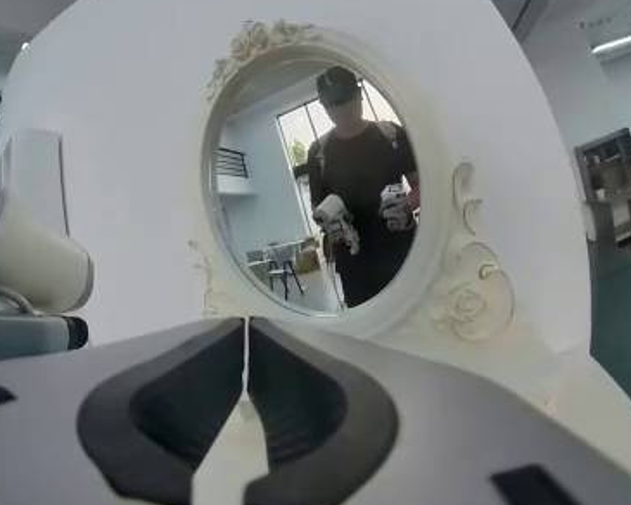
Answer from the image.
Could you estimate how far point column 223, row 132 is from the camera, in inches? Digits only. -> 21
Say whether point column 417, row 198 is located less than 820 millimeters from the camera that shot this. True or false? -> true
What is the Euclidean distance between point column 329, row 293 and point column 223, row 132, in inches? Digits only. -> 17
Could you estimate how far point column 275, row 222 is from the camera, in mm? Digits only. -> 549
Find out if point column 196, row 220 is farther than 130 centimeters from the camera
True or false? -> false
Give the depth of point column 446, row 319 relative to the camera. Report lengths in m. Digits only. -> 0.45
